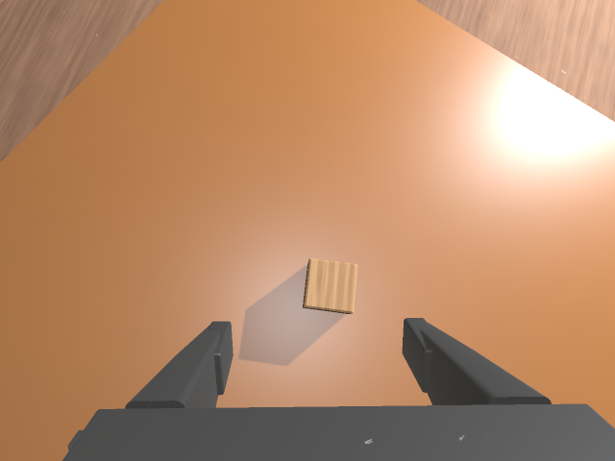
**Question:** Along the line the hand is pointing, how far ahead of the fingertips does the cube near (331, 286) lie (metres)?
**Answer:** Approx. 0.046 m.

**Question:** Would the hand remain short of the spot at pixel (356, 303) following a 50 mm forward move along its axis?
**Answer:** Yes.

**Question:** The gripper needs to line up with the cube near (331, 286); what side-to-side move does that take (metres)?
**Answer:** 0.011 m to the right.

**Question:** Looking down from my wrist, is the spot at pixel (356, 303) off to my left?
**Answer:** No.

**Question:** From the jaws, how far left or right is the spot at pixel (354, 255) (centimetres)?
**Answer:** 2.8 cm to the right.

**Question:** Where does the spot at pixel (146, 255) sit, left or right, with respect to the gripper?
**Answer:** Left.

